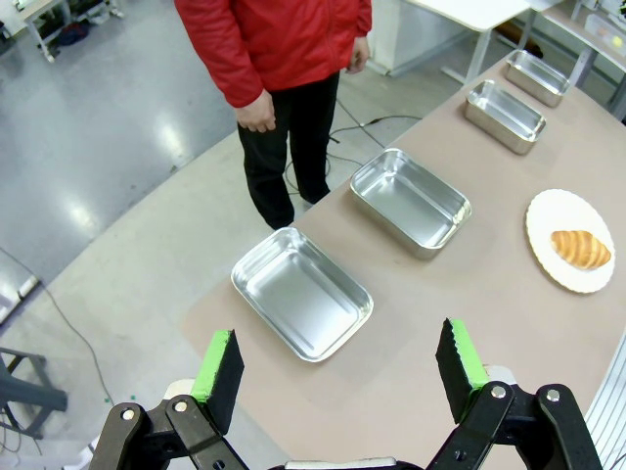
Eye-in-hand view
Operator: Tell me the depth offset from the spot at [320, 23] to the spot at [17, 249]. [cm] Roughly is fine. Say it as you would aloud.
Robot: ninety-two centimetres
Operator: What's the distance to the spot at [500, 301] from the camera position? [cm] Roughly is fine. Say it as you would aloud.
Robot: fifty-one centimetres
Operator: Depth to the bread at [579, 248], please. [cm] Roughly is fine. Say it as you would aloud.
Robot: fifty-one centimetres
